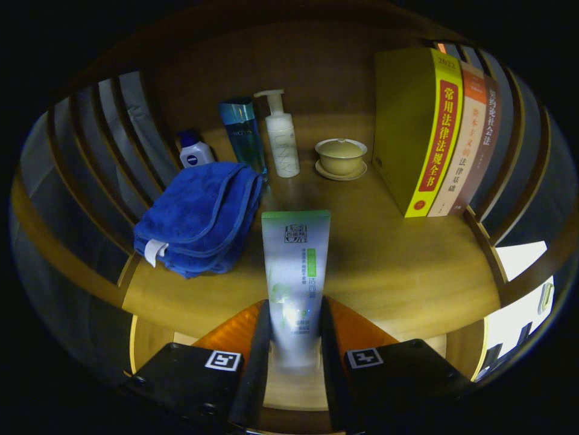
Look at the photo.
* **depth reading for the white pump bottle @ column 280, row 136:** 29.5 centimetres.
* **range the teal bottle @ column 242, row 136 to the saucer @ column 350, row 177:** 19.2 centimetres.
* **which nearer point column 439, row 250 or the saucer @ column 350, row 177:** Point column 439, row 250.
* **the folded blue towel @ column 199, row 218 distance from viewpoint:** 20.6 centimetres.
